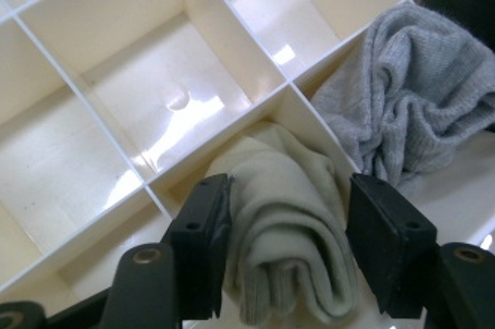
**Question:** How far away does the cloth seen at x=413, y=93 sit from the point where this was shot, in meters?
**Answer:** That's 0.110 m.

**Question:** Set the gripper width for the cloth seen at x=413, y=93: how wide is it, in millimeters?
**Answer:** About 53 mm, judging by the image.

